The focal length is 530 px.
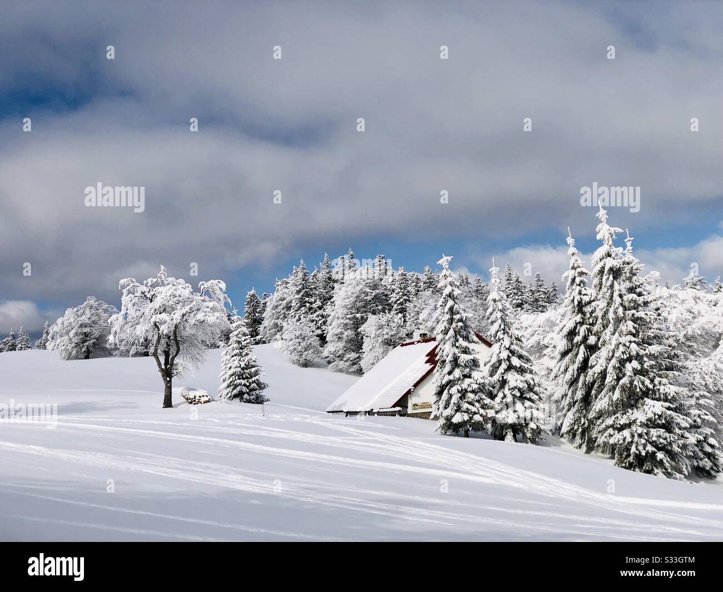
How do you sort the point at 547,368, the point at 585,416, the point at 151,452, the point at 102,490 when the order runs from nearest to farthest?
the point at 102,490 → the point at 151,452 → the point at 585,416 → the point at 547,368

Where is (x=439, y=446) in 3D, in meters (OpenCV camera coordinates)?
(3.60, 6.96, 24.42)

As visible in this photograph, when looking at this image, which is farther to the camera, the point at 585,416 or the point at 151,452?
the point at 585,416

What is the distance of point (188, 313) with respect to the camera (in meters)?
35.1

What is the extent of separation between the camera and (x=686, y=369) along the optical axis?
29484 millimetres

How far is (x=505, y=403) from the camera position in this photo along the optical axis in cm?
3247

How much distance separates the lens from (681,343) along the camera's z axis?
1252 inches

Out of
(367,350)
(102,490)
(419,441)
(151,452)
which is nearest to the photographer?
(102,490)

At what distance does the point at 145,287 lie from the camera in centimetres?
3488

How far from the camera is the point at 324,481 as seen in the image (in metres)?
16.0

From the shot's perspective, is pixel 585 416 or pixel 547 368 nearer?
pixel 585 416

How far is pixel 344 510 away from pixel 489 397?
909 inches

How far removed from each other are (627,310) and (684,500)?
1031cm

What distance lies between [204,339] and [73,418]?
11189 mm

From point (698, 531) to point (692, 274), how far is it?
23.0 meters

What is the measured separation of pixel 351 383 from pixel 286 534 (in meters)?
55.4

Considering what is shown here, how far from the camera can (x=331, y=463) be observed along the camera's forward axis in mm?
18844

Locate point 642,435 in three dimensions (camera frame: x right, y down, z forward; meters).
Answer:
(13.90, 6.90, 26.06)

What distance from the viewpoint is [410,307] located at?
6712 cm

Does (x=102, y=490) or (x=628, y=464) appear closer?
(x=102, y=490)

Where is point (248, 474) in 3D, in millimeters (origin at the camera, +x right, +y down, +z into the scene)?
(-3389, 5362, 15781)

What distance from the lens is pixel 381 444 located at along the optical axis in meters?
23.6

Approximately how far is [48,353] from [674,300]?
69.2 metres
